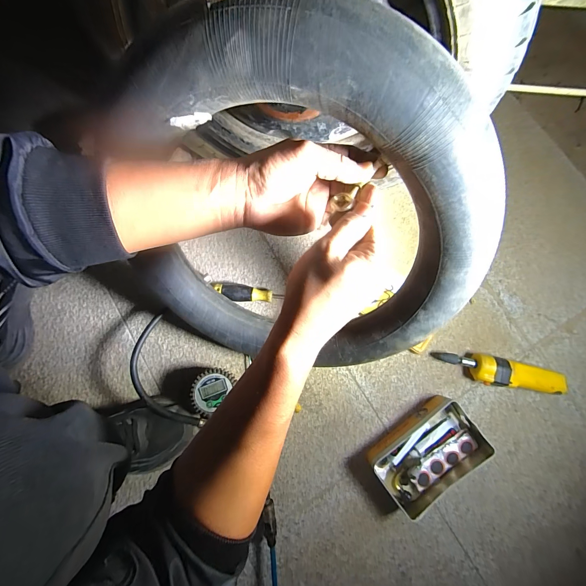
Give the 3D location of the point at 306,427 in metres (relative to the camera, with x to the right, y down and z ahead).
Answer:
(0.023, 0.232, 0.491)

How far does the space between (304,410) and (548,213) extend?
1.950 ft

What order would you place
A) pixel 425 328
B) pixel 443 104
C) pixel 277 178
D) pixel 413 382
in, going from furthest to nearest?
pixel 413 382 → pixel 425 328 → pixel 277 178 → pixel 443 104

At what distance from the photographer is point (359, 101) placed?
0.645 feet

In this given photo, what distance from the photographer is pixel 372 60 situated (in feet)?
0.59

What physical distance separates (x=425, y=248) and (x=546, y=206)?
1.525 feet

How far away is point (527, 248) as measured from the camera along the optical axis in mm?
534

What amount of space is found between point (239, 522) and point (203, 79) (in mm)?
333

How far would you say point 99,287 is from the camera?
530 millimetres

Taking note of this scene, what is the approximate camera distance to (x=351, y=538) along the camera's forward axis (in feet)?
1.50

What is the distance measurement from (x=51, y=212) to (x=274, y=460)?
255mm

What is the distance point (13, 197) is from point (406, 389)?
54.2 cm

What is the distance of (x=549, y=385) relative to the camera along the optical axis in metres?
0.46

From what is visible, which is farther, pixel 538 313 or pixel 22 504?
pixel 538 313

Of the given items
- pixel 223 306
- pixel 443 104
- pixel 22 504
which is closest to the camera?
pixel 22 504

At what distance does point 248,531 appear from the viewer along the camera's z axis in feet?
0.75

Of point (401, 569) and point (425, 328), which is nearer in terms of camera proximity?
point (425, 328)

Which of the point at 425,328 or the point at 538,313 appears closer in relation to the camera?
the point at 425,328

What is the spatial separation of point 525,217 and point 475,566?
1.984 ft

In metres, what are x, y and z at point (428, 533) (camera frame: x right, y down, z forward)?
(0.217, 0.384, 0.455)

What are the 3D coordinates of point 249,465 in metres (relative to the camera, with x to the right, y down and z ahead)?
(-0.033, 0.131, 0.217)

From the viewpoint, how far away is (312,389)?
499 millimetres

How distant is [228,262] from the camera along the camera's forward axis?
1.757ft
